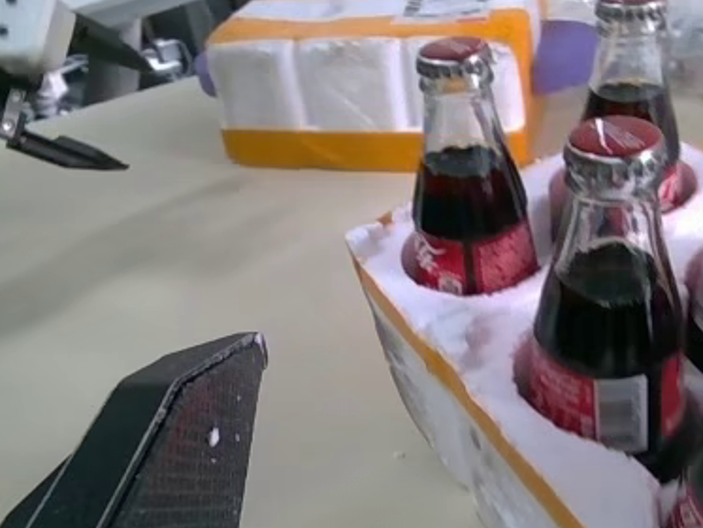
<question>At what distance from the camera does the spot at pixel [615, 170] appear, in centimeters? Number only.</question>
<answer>19.7</answer>
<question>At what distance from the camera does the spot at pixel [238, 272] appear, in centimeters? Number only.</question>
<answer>51.4</answer>
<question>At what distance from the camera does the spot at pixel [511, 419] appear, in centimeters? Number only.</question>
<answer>23.8</answer>
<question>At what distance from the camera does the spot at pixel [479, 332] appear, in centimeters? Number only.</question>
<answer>27.5</answer>
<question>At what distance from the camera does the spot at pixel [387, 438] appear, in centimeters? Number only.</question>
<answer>36.1</answer>
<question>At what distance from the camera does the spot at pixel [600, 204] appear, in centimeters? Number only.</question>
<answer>20.4</answer>
